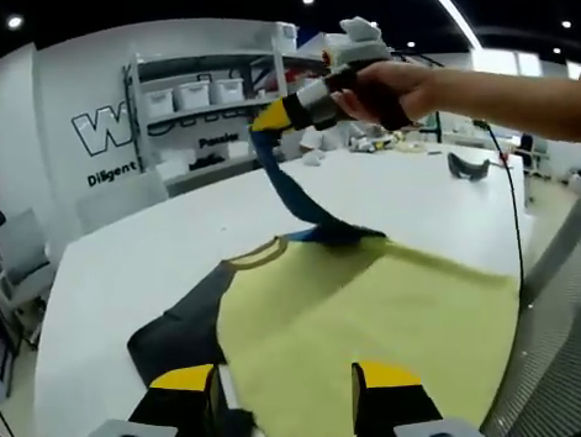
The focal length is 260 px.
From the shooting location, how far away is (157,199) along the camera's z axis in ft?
3.766

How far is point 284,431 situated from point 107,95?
9.650 ft

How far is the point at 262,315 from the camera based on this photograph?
1.002 ft

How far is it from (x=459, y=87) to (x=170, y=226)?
736 millimetres

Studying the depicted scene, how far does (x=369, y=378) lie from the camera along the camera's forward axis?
0.084 metres

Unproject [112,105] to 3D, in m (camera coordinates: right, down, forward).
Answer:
(-1.761, -1.200, 2.015)

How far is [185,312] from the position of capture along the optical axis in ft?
1.059

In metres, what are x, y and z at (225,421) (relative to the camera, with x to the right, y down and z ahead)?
(-0.056, 0.171, 0.168)

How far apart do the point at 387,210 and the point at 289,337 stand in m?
0.417

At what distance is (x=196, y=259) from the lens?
48.3cm

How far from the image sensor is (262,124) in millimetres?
279

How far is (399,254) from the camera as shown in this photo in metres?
0.385

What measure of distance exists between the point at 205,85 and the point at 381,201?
210.3 cm

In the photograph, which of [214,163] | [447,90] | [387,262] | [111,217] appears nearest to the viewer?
[447,90]

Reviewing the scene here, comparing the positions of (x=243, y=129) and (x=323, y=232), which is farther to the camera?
(x=243, y=129)

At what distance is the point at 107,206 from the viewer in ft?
3.195

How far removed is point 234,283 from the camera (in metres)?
0.379

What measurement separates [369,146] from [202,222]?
3.636 ft

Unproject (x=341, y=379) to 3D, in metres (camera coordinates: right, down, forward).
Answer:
(0.048, 0.147, 0.205)

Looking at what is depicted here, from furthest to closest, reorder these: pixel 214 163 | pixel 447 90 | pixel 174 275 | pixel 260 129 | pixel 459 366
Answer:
1. pixel 214 163
2. pixel 174 275
3. pixel 260 129
4. pixel 447 90
5. pixel 459 366

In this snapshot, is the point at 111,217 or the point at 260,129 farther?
the point at 111,217

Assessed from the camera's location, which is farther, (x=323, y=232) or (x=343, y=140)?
(x=343, y=140)

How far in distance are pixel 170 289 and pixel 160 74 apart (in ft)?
8.640
